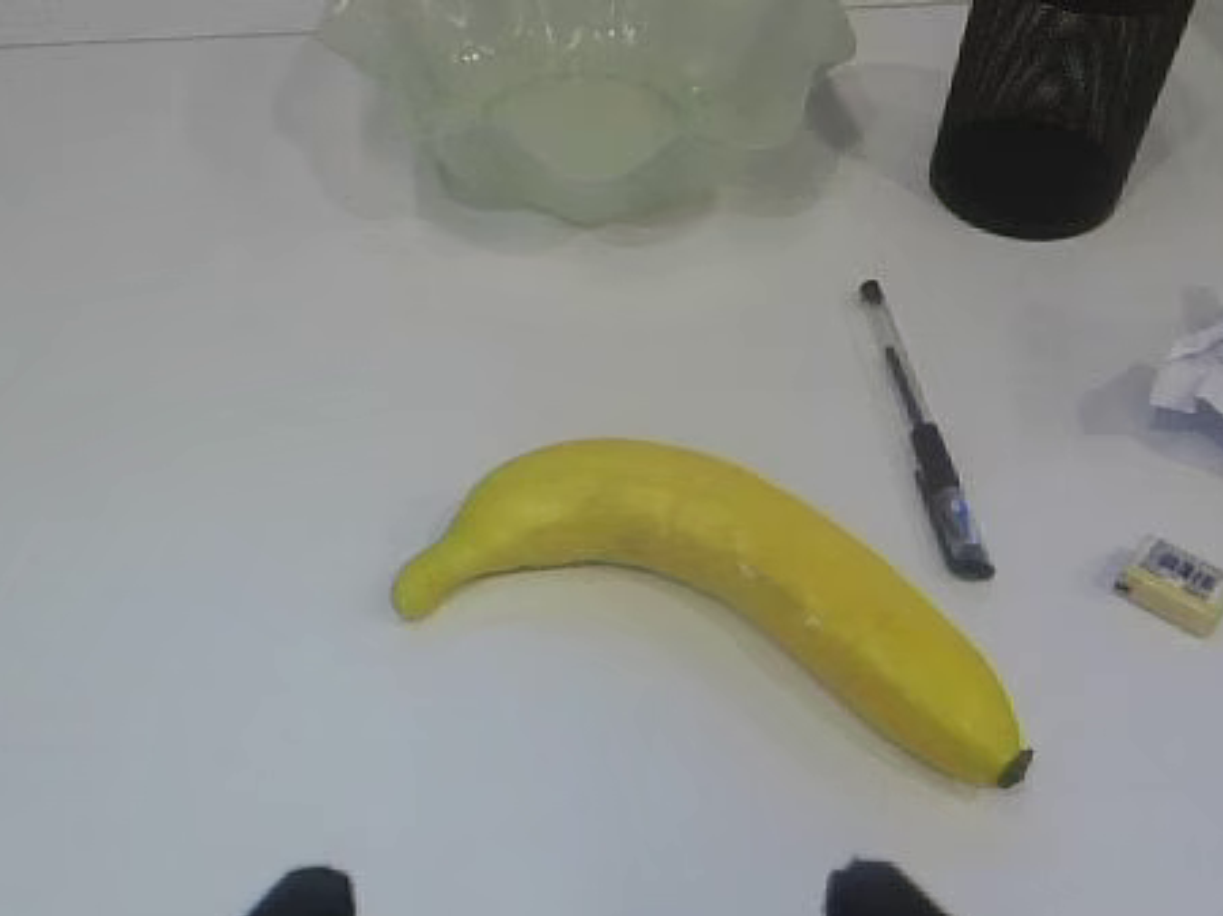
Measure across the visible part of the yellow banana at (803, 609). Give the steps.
Actual size ≈ 16.8 cm
Opposite edges: (460, 509), (989, 664)
Size in the image = sqrt((989 - 460)^2 + (664 - 509)^2) = 551 px
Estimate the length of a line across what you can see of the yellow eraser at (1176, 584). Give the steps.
Actual size ≈ 2.2 cm
Opposite edges: (1160, 615), (1193, 556)
Size in the image = sqrt((1193 - 1160)^2 + (615 - 556)^2) = 68 px
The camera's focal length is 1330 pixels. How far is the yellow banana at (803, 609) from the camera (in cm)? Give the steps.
Depth = focal length * actual size / size in the image = 1330 * 16.8 / 551 = 40.6 cm
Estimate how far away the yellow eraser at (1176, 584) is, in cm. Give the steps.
Depth = focal length * actual size / size in the image = 1330 * 2.2 / 68 = 43.0 cm
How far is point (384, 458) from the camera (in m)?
0.473
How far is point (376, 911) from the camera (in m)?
0.367
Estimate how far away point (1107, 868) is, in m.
0.377
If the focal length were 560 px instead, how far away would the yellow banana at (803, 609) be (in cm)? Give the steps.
Depth = focal length * actual size / size in the image = 560 * 16.8 / 551 = 17.1 cm
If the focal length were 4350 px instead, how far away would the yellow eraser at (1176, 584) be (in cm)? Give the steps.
Depth = focal length * actual size / size in the image = 4350 * 2.2 / 68 = 140.7 cm
